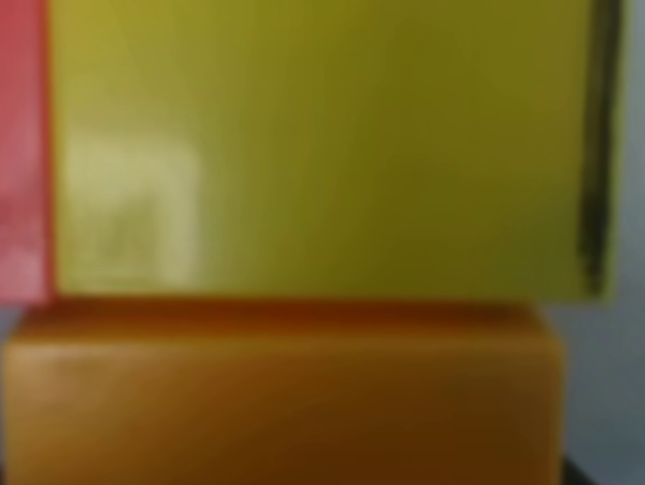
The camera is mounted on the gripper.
the yellow cube seen at 323,32 z distance from camera ... 7 centimetres.
Euclidean distance the orange cube seen at 277,474 to the surface at 612,96 ... 4 centimetres.
depth at the orange cube seen at 277,474 ... 8 centimetres.
the surface at 579,334 depth value ... 12 centimetres.
straight-line distance the surface at 450,231 to the surface at 596,218 ... 1 centimetre.
